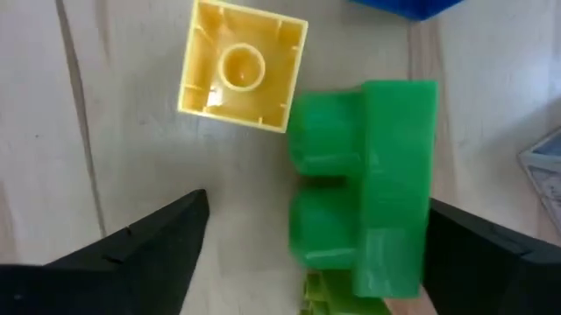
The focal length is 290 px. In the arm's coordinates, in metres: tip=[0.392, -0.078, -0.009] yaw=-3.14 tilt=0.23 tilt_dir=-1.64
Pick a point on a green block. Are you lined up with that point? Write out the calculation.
Green block: pixel (372, 189)
Going straight down, the gripper lands at: (306, 203)
Error right in the image ~ 0.014 m
Error up in the image ~ 0.013 m
Image right, in the arm's axes = (cos(yaw), sin(yaw)) = (cos(-3.14), sin(-3.14)) = (-1.000, -0.002)
Image up, in the arm's axes = (-sin(yaw), cos(yaw)) = (0.002, -1.000)
Move = error right * image right + error up * image up = 0.014 * (-1.000, -0.002) + 0.013 * (0.002, -1.000) = (-0.014, -0.013) m
Goal = tip + move = (0.392, -0.078) + (-0.014, -0.013) = (0.378, -0.091) m
Length of the move = sqrt((-0.014)**2 + (-0.013)**2) = 0.019 m
Lined up (within 0.02 m)? 0.019 < 0.02, so yes
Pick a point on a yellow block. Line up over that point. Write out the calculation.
Yellow block: pixel (241, 65)
Going straight down, the gripper lands at: (306, 203)
Error right in the image ~ -0.022 m
Error up in the image ~ 0.047 m
Image right, in the arm's axes = (cos(yaw), sin(yaw)) = (cos(-3.14), sin(-3.14)) = (-1.000, -0.002)
Image up, in the arm's axes = (-sin(yaw), cos(yaw)) = (0.002, -1.000)
Move = error right * image right + error up * image up = -0.022 * (-1.000, -0.002) + 0.047 * (0.002, -1.000) = (0.022, -0.047) m
Goal = tip + move = (0.392, -0.078) + (0.022, -0.047) = (0.414, -0.125) m
Length of the move = sqrt(0.022**2 + (-0.047)**2) = 0.052 m
Already lined up (within 0.02 m)? 0.052 >= 0.02, so no
